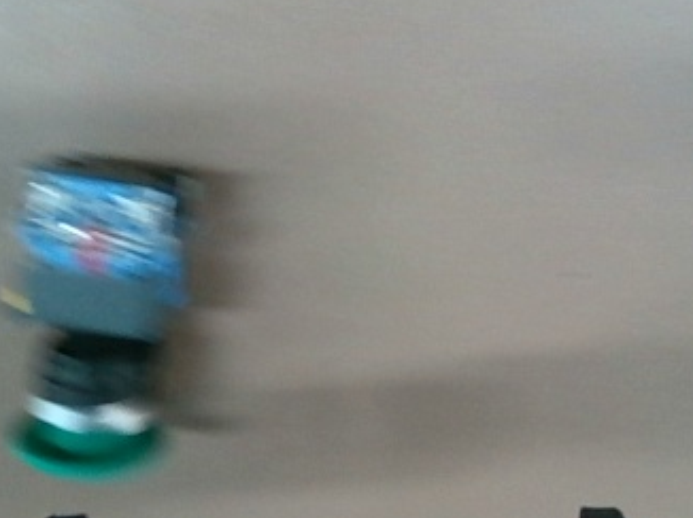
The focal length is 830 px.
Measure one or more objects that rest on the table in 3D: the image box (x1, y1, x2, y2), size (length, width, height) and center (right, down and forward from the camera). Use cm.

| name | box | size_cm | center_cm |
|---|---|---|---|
| blue toy figure | [2, 155, 196, 478] | [7.9, 3.9, 2.8] | [-6.2, 1.3, 21.8] |

